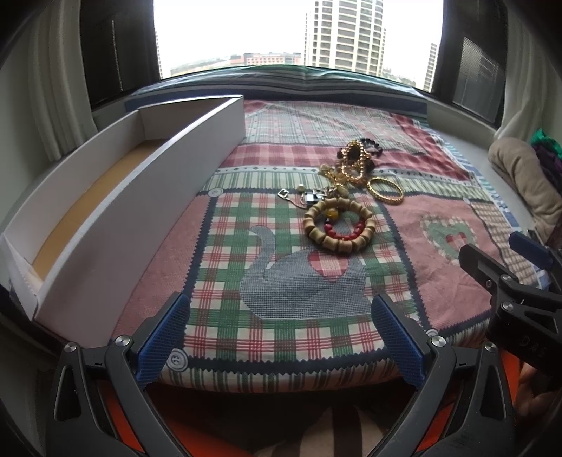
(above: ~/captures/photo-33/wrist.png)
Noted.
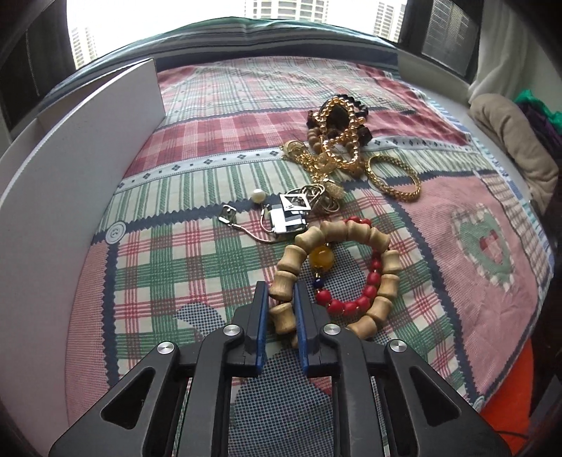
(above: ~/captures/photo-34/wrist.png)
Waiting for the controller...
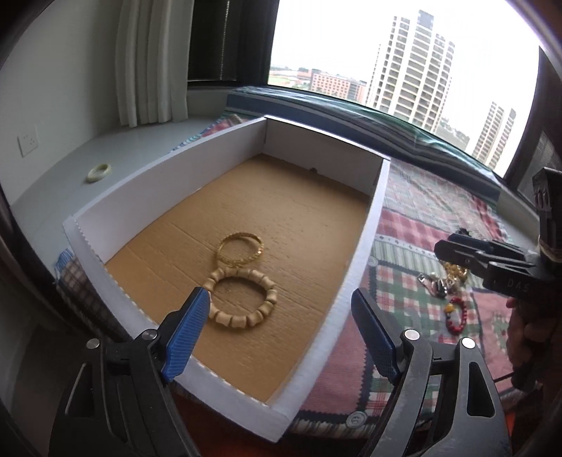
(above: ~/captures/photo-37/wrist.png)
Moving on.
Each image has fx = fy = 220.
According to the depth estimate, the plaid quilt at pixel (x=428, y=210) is 46.3 centimeters from the camera.
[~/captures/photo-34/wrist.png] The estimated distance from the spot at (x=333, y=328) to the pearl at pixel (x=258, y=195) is 11.6 centimeters.
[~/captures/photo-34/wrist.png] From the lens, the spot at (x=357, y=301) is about 12.4 centimeters away.
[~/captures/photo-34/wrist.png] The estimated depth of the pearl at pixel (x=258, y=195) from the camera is 16.4 centimeters.
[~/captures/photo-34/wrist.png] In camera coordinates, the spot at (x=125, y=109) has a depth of 16.0 centimeters.
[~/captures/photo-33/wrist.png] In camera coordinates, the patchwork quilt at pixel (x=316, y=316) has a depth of 18.7 centimeters.
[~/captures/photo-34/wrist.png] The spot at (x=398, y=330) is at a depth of 11.6 centimeters.
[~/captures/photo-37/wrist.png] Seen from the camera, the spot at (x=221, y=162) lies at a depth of 40.7 centimeters.
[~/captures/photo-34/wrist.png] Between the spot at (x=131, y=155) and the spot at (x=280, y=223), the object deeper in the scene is the spot at (x=131, y=155).
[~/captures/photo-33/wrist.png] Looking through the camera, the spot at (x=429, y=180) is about 35.7 centimeters away.
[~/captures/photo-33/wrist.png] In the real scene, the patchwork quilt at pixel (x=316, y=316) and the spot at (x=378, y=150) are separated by 37.0 centimeters, point to point.
